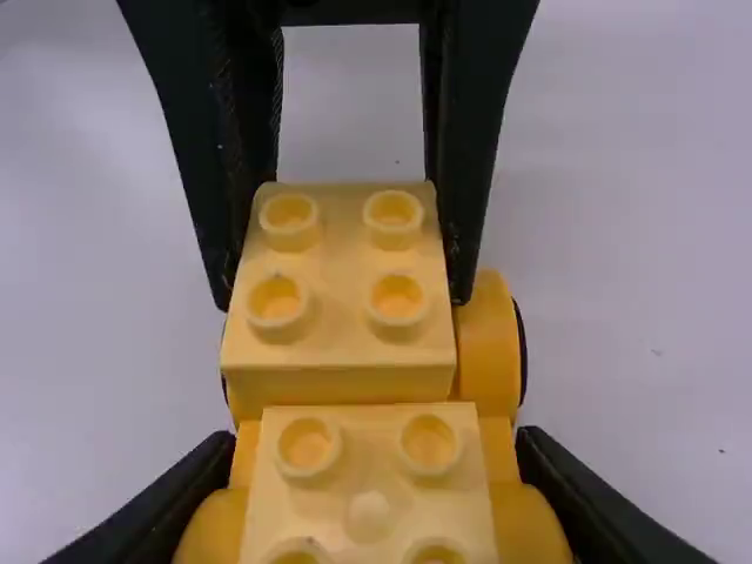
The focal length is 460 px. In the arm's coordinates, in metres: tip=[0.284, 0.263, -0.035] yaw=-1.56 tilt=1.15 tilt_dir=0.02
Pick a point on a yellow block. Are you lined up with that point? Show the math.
Yellow block: at (369, 484)
Going straight down, the gripper lands at: (380, 456)
Gap right in the image ≈ -0.001 m
Gap up in the image ≈ -0.015 m
Image right, in the arm's axes = (cos(yaw), sin(yaw)) = (cos(-1.56), sin(-1.56)) = (0.011, -1.000)
Image up, in the arm's axes = (-sin(yaw), cos(yaw)) = (1.000, 0.011)
Move = gap right × image right + gap up × image up = -0.001 × (0.011, -1.000) + (-0.015) × (1.000, 0.011) = (-0.015, 0.001) m
Goal = tip + move = (0.284, 0.263) + (-0.015, 0.001) = (0.269, 0.264) m
Distance to move = √((-0.015)² + 0.001²) = 0.015 m
Lined up (within 0.02 m)? 0.015 < 0.02, so yes
